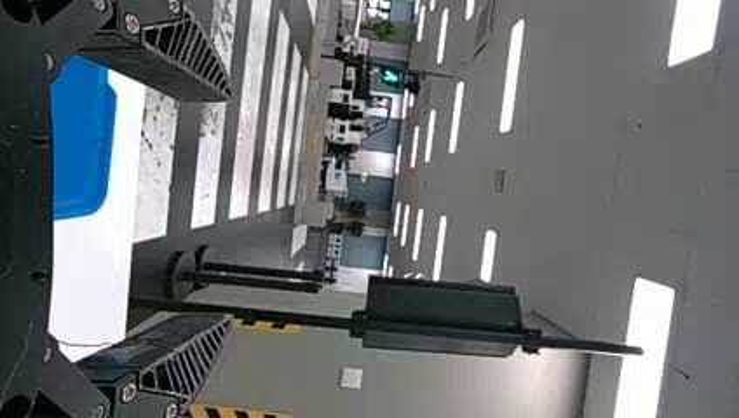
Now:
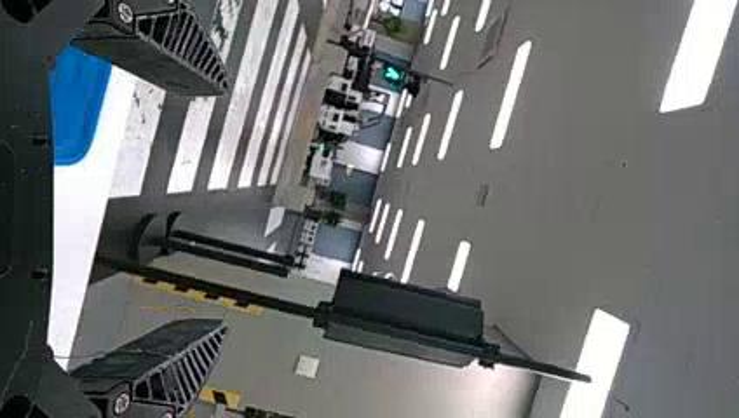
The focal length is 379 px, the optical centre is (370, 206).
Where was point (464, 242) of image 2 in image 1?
[490, 232]
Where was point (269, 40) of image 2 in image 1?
[265, 67]
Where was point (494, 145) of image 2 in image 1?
[503, 129]
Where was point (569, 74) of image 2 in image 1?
[567, 45]
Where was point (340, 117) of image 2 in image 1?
[347, 128]
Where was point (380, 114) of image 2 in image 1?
[386, 118]
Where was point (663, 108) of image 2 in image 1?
[671, 62]
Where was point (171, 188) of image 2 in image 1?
[195, 224]
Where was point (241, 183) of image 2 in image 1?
[261, 208]
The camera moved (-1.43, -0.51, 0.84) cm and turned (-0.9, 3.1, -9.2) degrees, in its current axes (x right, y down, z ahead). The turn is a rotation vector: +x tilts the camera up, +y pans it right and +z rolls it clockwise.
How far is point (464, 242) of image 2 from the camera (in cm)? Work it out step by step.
In image 1: (490, 232)
Lens distortion: small
Without the rotation = (490, 232) rotated by (0.9, -3.1, 9.2) degrees = (463, 243)
Shift in x = 463 − 464 = -1 px, too small to triangulate
Estimated depth ≈ 445.9 cm
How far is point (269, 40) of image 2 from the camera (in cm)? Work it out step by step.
In image 1: (265, 67)
Lens distortion: small
Without the rotation = (265, 67) rotated by (0.9, -3.1, 9.2) degrees = (267, 41)
Shift in x = 267 − 269 = -2 px, too small to triangulate
Estimated depth ≈ 365.5 cm
